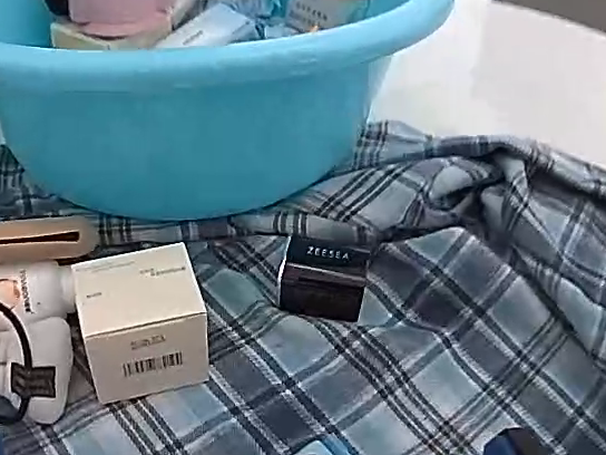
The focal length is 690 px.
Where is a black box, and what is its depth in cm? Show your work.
Location: (326, 273)
Opposite edges: (278, 271), (364, 286)
Apparent size = sqrt((364 - 278)^2 + (286 - 271)^2) = 87 px
Real size: about 4.0 cm
Distance from the camera = focal length * real size / apparent size = 690 * 4.0 / 87 = 31.7 cm
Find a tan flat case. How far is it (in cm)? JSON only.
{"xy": [16, 240], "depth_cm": 28.9}
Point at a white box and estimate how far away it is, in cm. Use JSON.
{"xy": [139, 334], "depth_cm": 26.6}
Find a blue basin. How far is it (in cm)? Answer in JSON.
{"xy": [178, 152], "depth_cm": 30.7}
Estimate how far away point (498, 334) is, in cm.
32.4
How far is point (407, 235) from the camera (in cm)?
34.5
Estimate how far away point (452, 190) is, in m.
0.352
